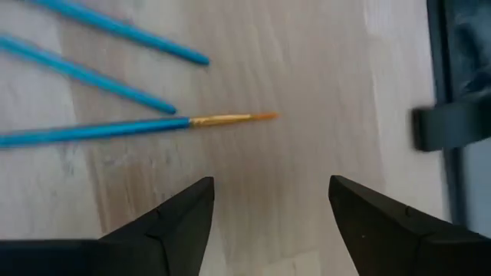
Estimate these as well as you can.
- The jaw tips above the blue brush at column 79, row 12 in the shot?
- No
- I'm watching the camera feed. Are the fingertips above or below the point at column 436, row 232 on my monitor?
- Above
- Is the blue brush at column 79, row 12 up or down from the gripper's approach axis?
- Up
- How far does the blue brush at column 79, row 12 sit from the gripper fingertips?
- Around 101 mm
